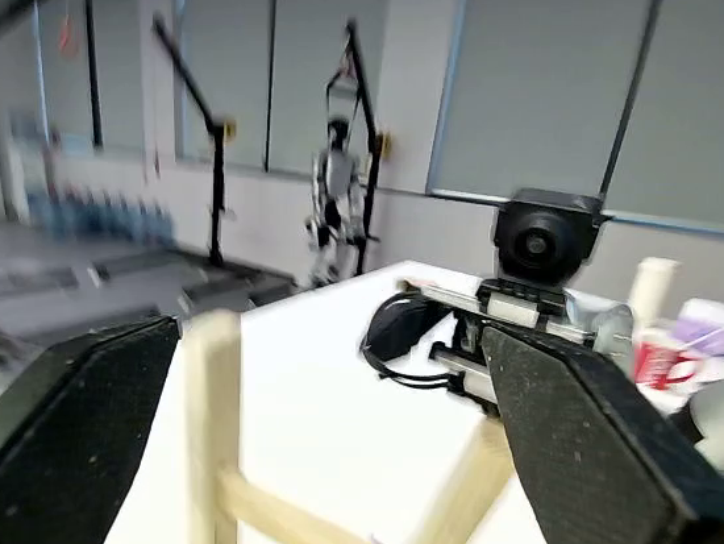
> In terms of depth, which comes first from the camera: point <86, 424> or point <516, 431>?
Point <86, 424>
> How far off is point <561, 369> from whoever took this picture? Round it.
7 centimetres
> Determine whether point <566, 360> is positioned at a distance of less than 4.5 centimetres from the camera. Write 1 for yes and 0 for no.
0
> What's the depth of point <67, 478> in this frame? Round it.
6 centimetres
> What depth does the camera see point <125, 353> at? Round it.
7 centimetres
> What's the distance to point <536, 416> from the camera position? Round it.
8 centimetres
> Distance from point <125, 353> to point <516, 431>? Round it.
8 centimetres
